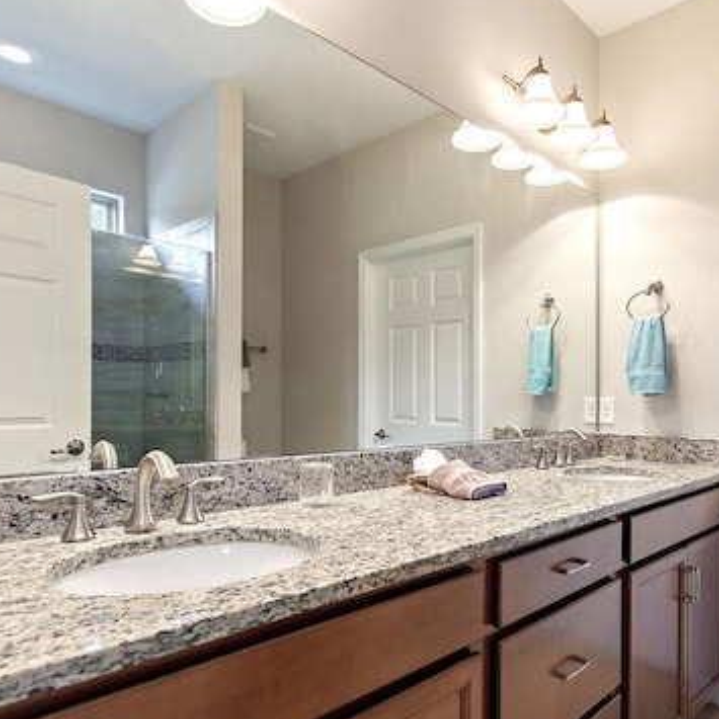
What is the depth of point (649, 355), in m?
2.230
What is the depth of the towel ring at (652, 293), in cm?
231.1
